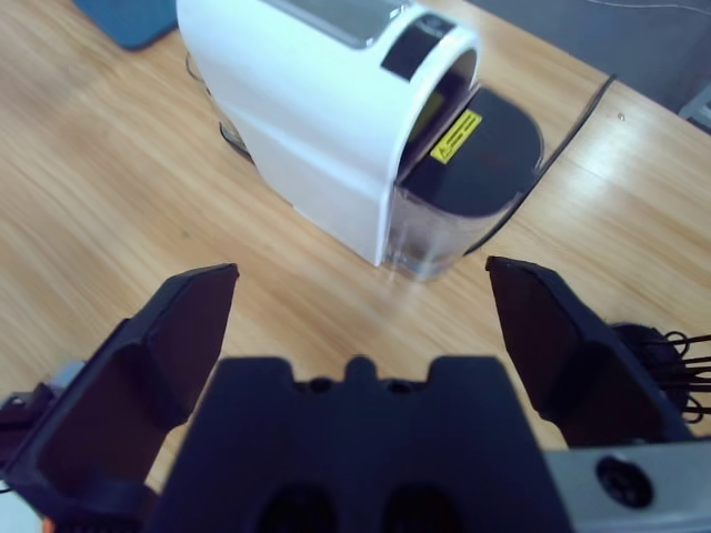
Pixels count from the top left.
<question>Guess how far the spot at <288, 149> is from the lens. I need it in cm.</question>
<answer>In this image, the depth of the spot at <288, 149> is roughly 26.9cm.</answer>
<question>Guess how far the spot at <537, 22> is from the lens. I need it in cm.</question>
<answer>In this image, the depth of the spot at <537, 22> is roughly 149.7cm.</answer>
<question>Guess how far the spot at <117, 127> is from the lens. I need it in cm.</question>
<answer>In this image, the depth of the spot at <117, 127> is roughly 43.0cm.</answer>
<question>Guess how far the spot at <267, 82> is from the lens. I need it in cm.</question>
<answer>In this image, the depth of the spot at <267, 82> is roughly 21.7cm.</answer>
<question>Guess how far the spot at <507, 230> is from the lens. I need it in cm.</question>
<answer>In this image, the depth of the spot at <507, 230> is roughly 38.5cm.</answer>
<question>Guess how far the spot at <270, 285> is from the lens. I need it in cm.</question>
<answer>In this image, the depth of the spot at <270, 285> is roughly 36.8cm.</answer>
